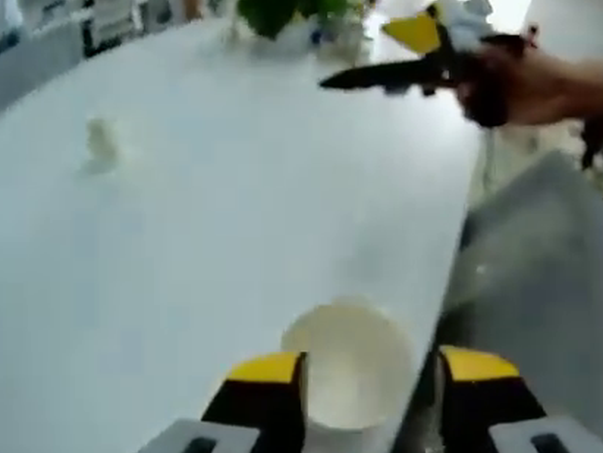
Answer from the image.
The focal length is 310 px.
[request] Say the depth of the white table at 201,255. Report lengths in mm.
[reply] around 316 millimeters
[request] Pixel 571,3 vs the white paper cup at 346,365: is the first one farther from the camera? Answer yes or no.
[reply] yes
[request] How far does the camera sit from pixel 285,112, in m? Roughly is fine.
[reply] around 0.53 meters
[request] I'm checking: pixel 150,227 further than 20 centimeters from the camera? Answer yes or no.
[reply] yes
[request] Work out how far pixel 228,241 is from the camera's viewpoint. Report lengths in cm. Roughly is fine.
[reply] around 33 centimeters
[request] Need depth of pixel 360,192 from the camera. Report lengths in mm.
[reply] around 401 millimeters
